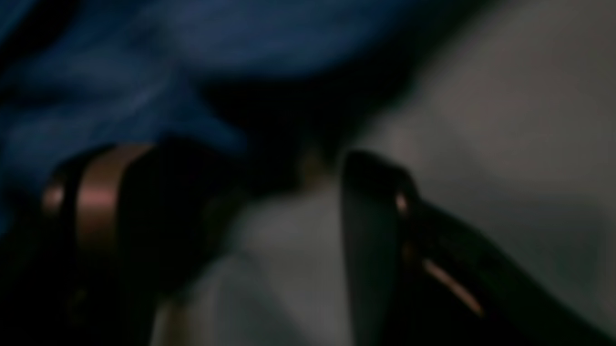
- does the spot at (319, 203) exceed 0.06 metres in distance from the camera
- Yes
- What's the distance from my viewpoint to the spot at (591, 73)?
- Approx. 0.105 metres
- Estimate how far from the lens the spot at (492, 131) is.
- Approx. 0.110 metres
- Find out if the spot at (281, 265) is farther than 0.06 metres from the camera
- Yes
